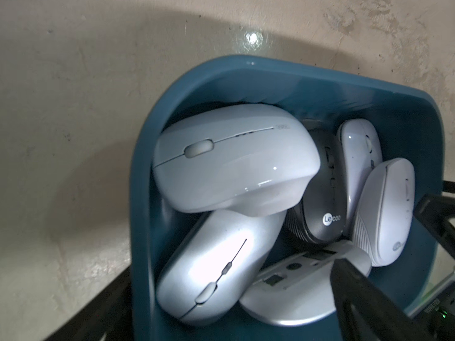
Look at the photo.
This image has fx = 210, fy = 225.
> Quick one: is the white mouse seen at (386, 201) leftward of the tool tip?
No.
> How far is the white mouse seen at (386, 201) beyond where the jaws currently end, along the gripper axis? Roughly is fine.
6 centimetres from the fingertips.
